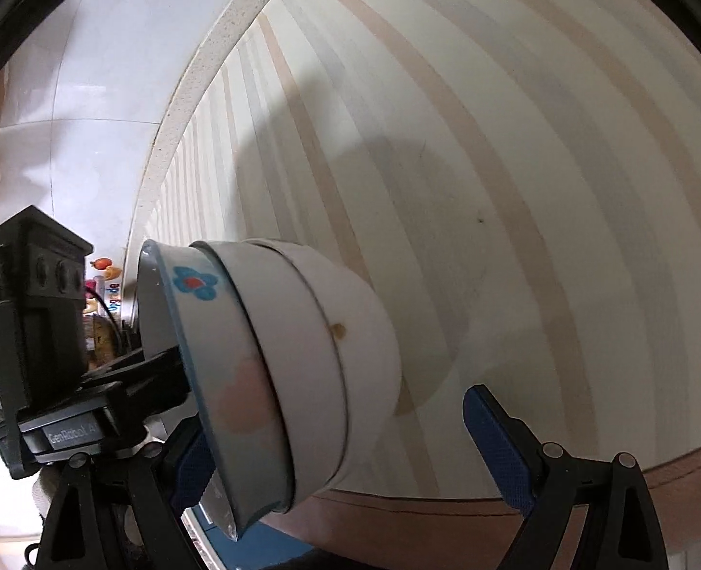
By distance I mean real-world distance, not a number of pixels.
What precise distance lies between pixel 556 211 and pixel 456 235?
0.042 meters

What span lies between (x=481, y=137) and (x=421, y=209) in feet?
0.137

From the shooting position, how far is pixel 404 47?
4.73 inches

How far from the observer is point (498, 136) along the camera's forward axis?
0.097 metres

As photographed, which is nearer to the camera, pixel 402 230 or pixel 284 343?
pixel 284 343

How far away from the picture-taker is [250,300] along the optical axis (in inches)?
3.18

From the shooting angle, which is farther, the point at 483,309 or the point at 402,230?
the point at 402,230

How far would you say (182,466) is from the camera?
60mm

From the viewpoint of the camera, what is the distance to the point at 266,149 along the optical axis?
20.5 centimetres

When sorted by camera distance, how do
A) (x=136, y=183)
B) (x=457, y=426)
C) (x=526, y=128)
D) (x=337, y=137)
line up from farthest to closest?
(x=136, y=183) → (x=337, y=137) → (x=457, y=426) → (x=526, y=128)

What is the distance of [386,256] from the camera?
13.8cm

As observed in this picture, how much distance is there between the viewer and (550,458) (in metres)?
0.056

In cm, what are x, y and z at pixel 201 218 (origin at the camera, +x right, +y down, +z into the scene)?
(-16.5, -7.6, 29.8)

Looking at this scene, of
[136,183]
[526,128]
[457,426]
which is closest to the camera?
[526,128]

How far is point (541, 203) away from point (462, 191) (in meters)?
0.033

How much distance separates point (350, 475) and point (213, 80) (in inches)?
18.26

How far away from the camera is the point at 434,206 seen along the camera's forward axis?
12.0 cm

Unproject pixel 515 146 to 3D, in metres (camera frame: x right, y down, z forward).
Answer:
(0.063, -0.054, 0.094)

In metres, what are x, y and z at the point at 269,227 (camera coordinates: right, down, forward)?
(-0.057, -0.041, 0.203)

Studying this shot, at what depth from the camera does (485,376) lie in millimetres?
107

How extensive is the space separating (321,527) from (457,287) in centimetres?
22.5

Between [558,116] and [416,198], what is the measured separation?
0.240 feet
